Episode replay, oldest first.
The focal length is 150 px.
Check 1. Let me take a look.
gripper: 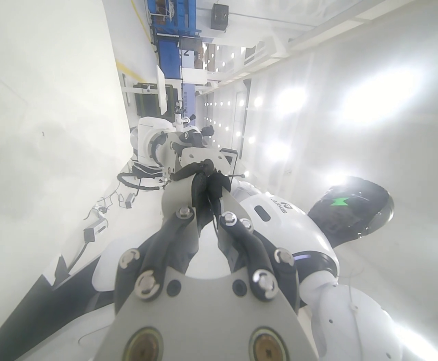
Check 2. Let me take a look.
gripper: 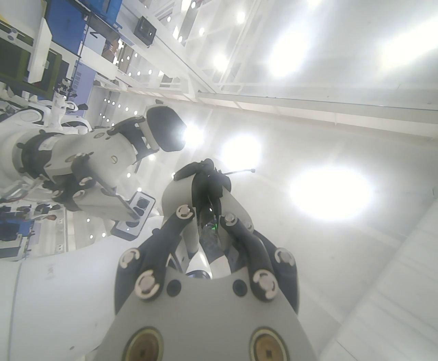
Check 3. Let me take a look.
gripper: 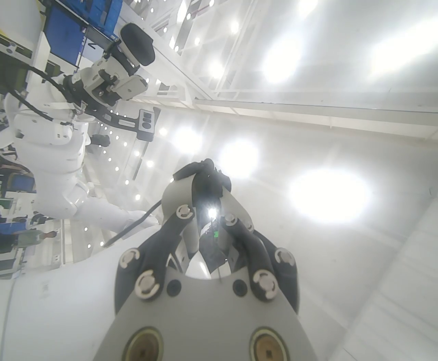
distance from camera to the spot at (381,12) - 2.0 m
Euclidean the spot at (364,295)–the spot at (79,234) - 7.0 m
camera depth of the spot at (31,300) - 0.3 m
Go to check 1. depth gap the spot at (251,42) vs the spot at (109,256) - 4.2 m
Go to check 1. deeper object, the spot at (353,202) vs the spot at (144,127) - the spot at (353,202)
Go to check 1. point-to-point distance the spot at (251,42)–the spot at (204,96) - 3.0 m
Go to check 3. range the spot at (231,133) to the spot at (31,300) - 3.4 m
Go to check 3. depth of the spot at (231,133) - 3.3 m
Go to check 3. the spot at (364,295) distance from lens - 1.6 m
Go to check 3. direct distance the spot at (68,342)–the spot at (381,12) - 3.9 m
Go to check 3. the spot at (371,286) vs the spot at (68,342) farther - the spot at (371,286)
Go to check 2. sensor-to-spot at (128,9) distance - 2.7 m
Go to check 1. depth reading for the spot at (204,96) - 7.1 m
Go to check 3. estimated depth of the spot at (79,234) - 5.1 m
